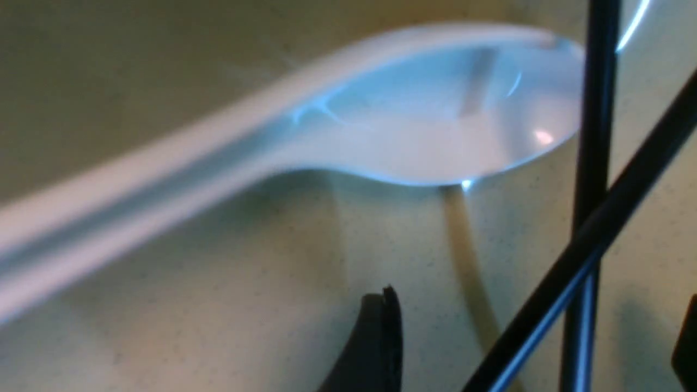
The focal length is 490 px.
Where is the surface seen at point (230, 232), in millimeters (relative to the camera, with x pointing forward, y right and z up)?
(121, -31, -7)

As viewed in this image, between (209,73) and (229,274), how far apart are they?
48 millimetres

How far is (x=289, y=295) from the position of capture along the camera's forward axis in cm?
13.1

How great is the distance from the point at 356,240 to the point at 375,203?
0.037 ft

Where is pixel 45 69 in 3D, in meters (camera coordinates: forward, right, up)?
(0.100, -0.063, 0.027)

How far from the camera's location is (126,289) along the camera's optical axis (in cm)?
11.4

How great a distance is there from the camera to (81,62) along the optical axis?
10.1 cm

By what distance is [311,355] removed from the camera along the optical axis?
0.447ft

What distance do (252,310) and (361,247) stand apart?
0.033 metres

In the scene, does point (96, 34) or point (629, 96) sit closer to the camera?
point (96, 34)

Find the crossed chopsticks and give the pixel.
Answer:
[593,164]

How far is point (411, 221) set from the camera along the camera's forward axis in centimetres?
13.8

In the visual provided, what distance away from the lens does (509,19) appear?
0.119 m

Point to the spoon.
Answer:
(425, 136)

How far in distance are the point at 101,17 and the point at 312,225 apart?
0.065 m

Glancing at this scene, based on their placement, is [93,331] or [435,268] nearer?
[93,331]

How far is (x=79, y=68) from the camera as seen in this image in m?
0.102

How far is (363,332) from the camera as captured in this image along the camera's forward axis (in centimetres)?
9.6
